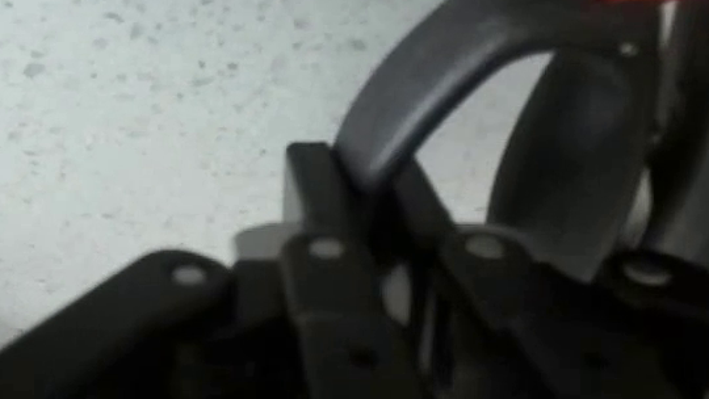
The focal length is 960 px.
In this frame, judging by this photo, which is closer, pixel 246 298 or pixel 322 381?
pixel 322 381

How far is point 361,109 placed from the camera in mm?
158

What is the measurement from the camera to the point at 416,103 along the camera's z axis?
5.84 inches

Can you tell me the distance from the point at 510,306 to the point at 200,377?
0.038 meters

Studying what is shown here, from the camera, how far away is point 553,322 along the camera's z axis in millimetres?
110

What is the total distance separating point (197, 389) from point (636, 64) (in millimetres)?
80

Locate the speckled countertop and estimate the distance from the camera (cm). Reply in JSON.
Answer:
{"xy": [107, 58], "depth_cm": 18.6}

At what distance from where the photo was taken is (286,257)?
12.8 cm

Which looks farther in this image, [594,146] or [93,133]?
[93,133]

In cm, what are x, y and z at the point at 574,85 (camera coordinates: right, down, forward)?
(3.4, -1.8, 16.0)

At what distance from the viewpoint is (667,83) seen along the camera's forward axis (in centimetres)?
16.4

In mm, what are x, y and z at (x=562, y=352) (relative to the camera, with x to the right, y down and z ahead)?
(20, 15, 105)

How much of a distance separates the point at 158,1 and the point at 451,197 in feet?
0.389

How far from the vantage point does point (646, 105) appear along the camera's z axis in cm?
15.6

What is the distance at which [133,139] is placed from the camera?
213 millimetres

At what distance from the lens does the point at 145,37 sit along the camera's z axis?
18.3 centimetres

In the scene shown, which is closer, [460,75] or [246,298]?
[246,298]

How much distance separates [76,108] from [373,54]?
0.210 ft
